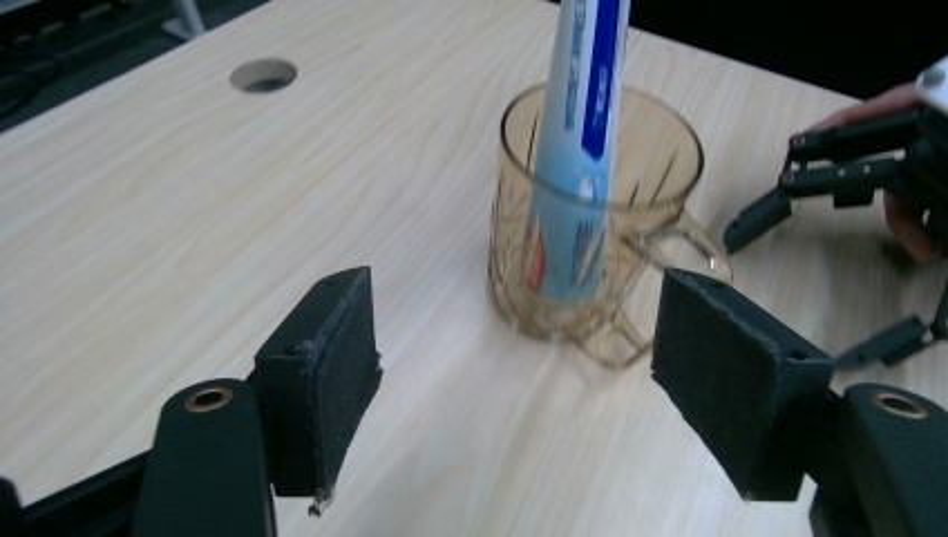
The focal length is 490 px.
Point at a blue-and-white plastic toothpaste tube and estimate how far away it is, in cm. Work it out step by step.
Pixel: (564, 240)
Edge pixels: (538, 144), (611, 153)
Span in pixels = sqrt((611 - 538)^2 + (153 - 144)^2) = 74 px
Physical span ≈ 2.8 cm
Distance from the camera = focal length * physical span / span in pixels = 490 * 2.8 / 74 = 18.5 cm
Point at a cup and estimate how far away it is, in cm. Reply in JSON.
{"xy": [656, 236], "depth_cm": 18.3}
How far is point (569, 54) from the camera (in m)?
0.17
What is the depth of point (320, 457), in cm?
7.2
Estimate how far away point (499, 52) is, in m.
0.41
